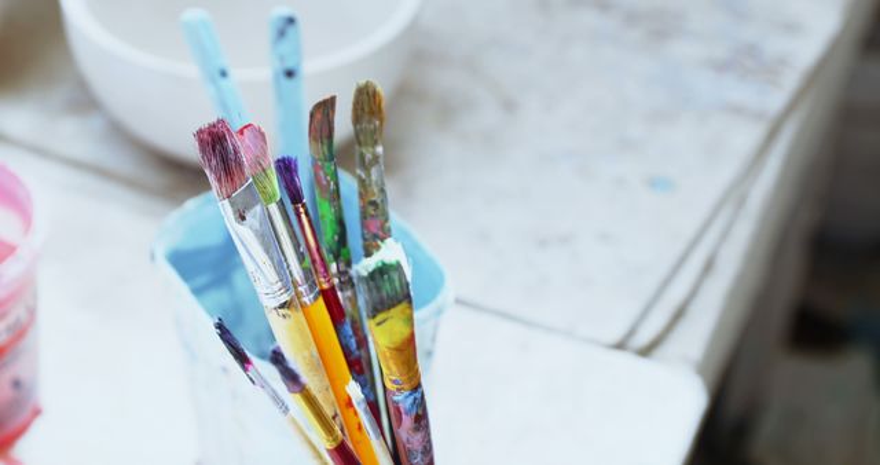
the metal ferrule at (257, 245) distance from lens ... 577 millimeters
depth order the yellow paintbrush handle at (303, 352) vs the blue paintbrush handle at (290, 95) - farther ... The blue paintbrush handle
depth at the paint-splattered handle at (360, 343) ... 640 millimeters
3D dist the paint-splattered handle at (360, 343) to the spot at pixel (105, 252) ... 223 millimeters
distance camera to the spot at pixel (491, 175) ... 888 millimeters
